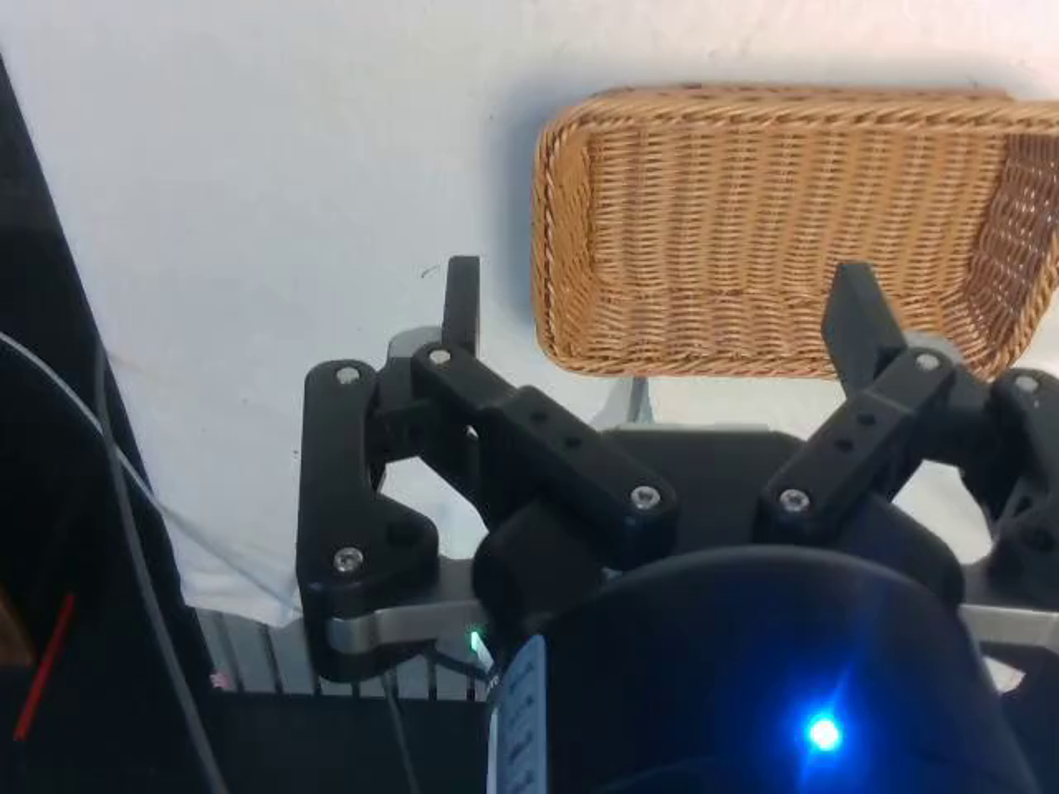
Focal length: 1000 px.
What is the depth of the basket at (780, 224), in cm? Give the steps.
True size: about 18.0 cm
Edges: (795, 86), (795, 376)
Size in the image = 376 - 86 = 290 px
Distance = focal length * true size / size in the image = 1000 * 18.0 / 290 = 62.1 cm
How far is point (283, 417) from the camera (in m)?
0.77
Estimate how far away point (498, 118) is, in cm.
58.0
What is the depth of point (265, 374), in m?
0.73
